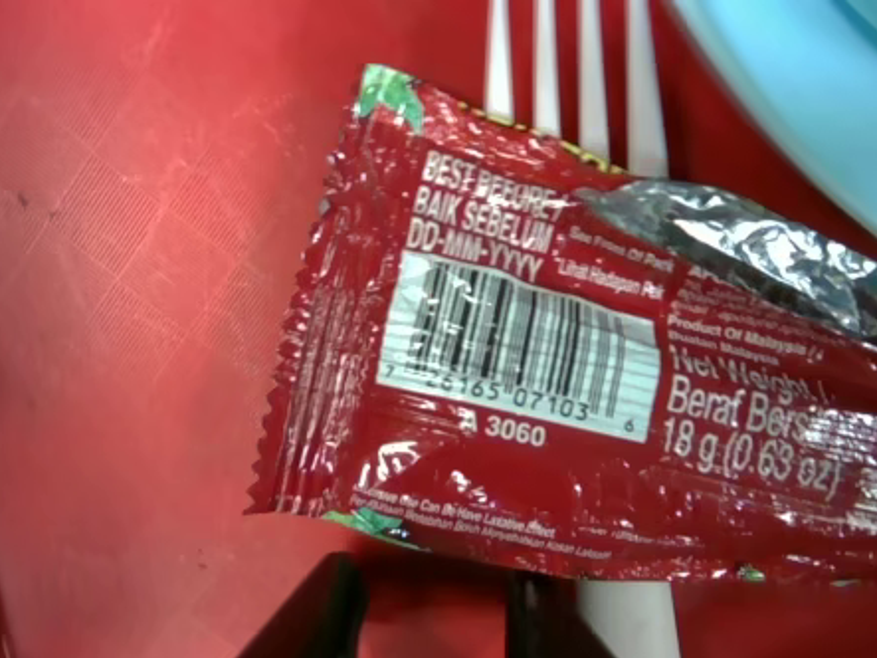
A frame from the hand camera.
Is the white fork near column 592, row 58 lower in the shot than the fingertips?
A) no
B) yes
A)
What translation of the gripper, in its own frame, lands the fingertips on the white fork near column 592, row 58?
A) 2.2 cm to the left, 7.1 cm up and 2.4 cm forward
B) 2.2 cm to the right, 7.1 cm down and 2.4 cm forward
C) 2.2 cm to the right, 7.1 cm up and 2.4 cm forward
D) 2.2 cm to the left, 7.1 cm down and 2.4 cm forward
C)
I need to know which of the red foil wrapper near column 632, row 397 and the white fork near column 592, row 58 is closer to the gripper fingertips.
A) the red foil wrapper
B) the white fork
A)
